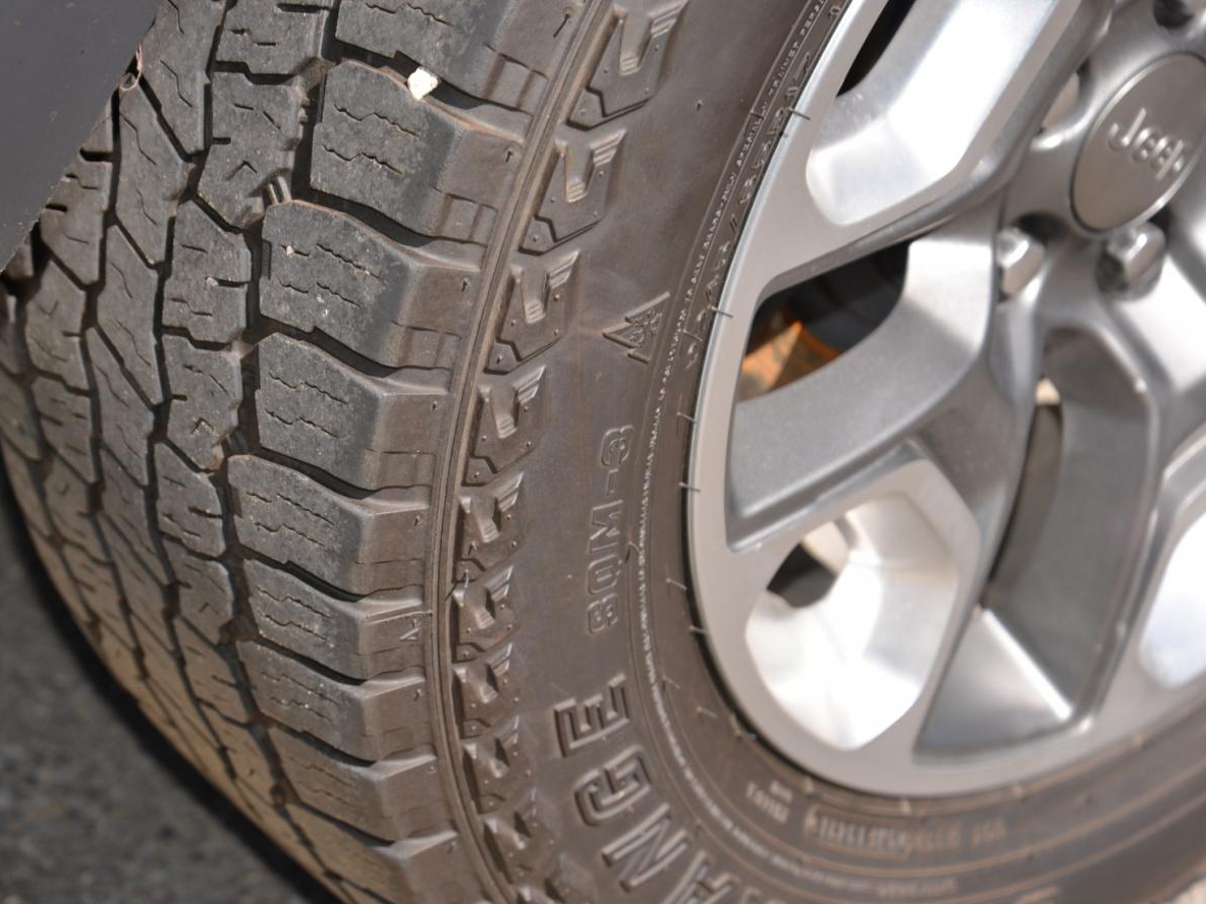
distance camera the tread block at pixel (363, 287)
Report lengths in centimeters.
57 centimetres

